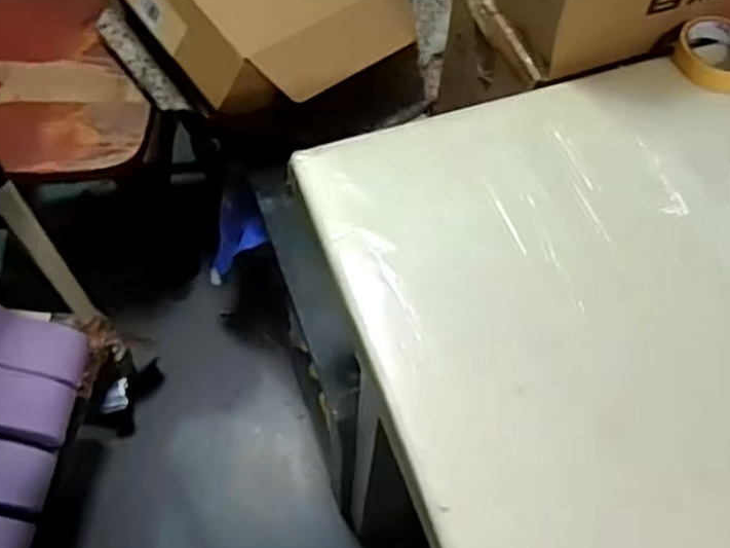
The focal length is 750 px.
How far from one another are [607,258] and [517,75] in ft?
0.852

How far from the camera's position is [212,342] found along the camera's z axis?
1.386 meters

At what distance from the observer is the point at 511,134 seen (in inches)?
27.79

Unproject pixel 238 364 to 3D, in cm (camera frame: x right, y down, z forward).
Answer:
(-21.3, 15.3, 137.3)

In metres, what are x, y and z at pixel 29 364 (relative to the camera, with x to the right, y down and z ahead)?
(-0.425, 0.111, 1.042)

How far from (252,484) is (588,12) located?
932 millimetres

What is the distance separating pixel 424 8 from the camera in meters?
1.168

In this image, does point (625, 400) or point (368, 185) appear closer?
point (625, 400)

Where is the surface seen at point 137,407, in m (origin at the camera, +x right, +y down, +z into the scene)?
(-0.372, 0.218, 1.338)

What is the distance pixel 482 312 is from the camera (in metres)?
0.629

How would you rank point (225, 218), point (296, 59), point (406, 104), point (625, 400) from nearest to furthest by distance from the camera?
point (625, 400)
point (296, 59)
point (406, 104)
point (225, 218)

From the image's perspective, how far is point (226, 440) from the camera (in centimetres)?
132.1

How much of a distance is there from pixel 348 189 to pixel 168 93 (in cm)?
52.5

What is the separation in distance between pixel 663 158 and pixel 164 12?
66.3cm

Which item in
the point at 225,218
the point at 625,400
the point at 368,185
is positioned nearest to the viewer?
the point at 625,400

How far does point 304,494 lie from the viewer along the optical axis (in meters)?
1.276

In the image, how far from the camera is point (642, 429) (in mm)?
579

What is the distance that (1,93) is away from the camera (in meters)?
1.115

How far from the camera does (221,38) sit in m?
0.937

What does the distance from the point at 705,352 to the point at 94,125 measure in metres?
0.869

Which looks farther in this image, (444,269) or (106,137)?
(106,137)

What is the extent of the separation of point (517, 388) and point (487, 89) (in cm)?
43.9

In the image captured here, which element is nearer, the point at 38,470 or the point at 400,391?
the point at 400,391
